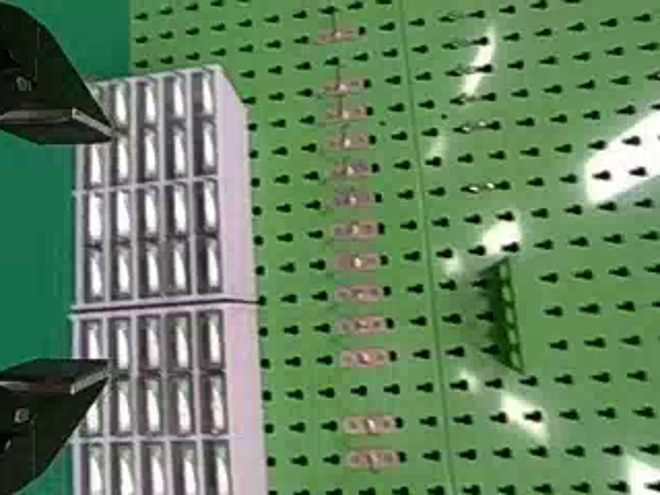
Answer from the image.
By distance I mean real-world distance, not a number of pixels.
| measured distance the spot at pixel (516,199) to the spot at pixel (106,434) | 67.6 centimeters |
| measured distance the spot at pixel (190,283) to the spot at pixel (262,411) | 25.3 centimeters |
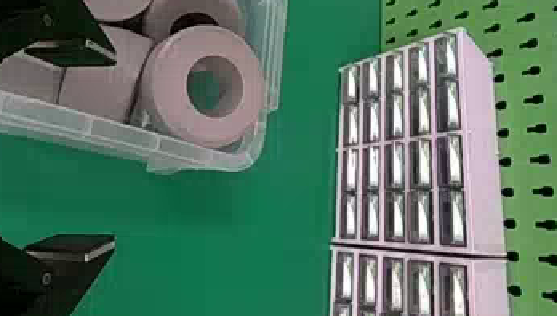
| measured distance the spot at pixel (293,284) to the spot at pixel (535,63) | 53.3 centimeters |
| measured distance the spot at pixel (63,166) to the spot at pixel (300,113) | 36.6 centimeters |
